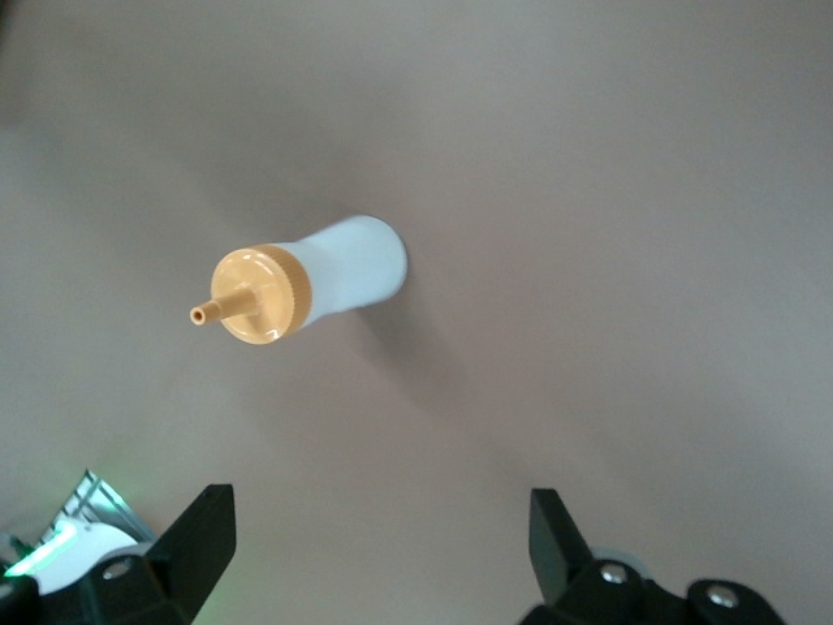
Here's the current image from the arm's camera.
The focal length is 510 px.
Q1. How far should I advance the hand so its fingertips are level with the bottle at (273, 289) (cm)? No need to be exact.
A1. 11 cm

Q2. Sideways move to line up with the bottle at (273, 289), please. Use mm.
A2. 64 mm left

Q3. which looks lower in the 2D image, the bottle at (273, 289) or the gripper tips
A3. the gripper tips

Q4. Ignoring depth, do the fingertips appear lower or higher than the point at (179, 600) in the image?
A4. higher

